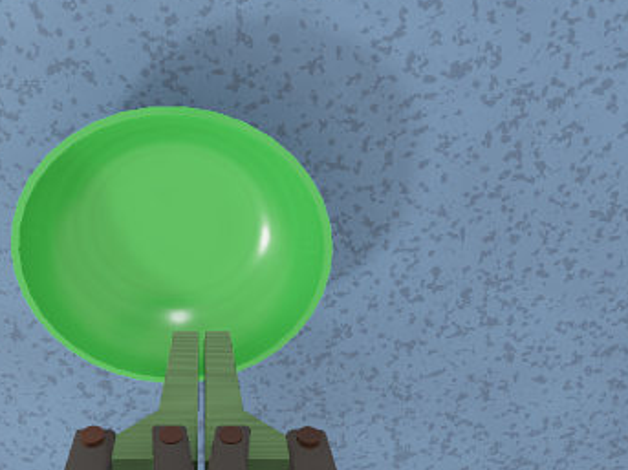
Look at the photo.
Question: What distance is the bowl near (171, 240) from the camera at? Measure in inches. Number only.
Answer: 11.8

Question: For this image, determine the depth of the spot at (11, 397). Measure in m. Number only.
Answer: 0.335

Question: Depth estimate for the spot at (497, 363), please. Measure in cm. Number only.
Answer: 36.6

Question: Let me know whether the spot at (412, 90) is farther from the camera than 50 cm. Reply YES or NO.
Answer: NO

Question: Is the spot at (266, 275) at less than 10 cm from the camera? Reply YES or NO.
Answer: NO

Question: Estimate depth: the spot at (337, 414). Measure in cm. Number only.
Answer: 36.9

